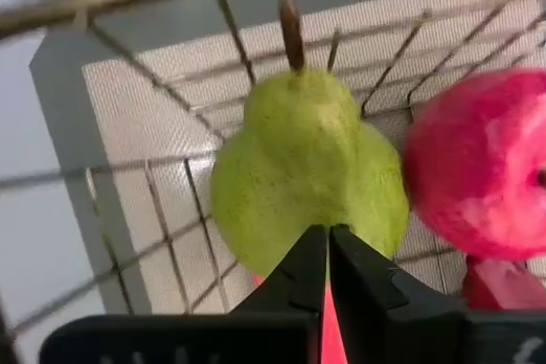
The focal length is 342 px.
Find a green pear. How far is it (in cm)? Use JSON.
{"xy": [305, 183], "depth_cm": 11.5}
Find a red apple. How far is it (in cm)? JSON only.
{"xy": [511, 162], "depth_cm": 11.7}
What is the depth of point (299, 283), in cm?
6.7
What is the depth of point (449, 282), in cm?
19.6
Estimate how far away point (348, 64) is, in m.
0.184
